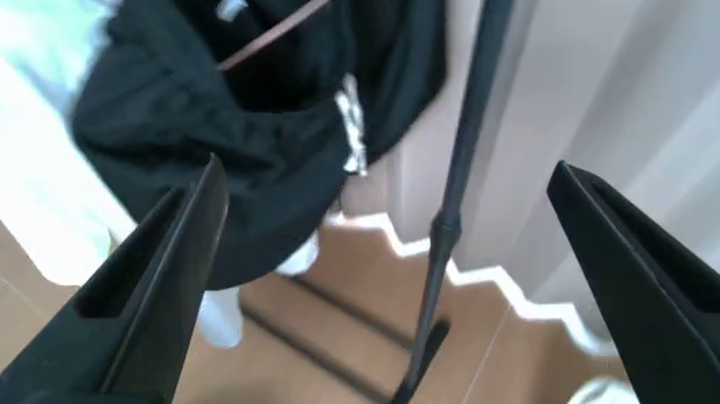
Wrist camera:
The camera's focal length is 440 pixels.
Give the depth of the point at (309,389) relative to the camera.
113.0 centimeters
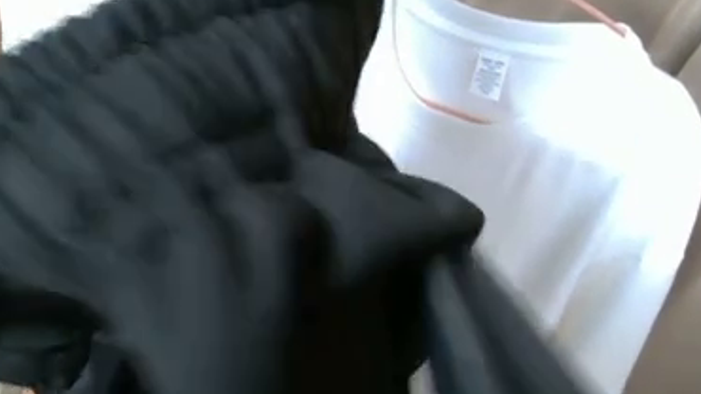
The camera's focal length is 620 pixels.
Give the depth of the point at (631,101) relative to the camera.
55.6 centimeters
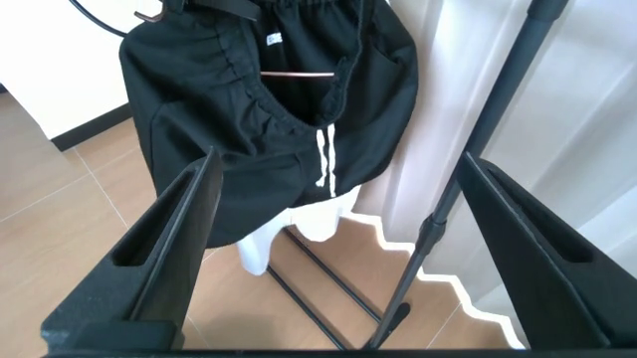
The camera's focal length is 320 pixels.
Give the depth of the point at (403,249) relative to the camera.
129.3 centimeters
